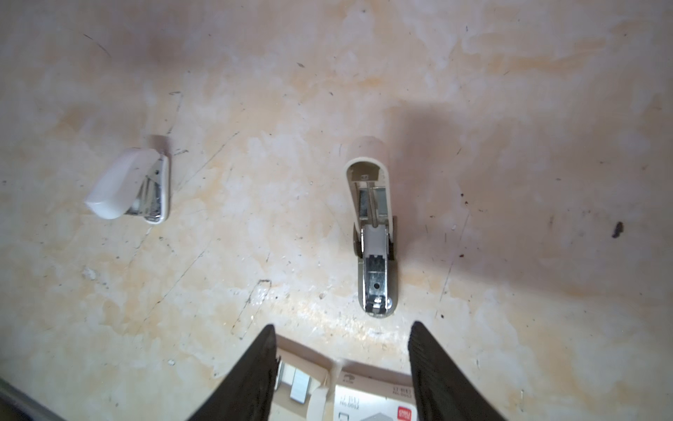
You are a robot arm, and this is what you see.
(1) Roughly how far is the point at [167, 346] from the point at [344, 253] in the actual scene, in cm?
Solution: about 19.2 cm
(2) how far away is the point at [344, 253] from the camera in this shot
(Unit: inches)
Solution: about 6.9 in
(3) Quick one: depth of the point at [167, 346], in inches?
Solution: about 8.6 in
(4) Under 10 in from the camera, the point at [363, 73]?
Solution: yes
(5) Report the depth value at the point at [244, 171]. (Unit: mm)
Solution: about 197 mm
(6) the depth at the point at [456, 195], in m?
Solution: about 0.156 m
